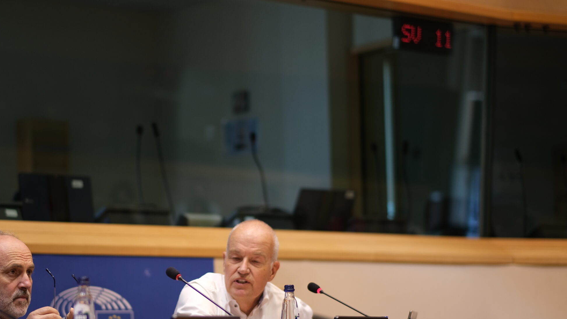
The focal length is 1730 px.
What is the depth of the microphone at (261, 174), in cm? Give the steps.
Edges: (251, 132), (267, 207)
True span across the view ≈ 37.2 cm
Span in the image = sqrt((267 - 251)^2 + (207 - 132)^2) = 77 px
Distance from the camera = focal length * true span / span in the image = 1730 * 37.2 / 77 = 835.8 cm
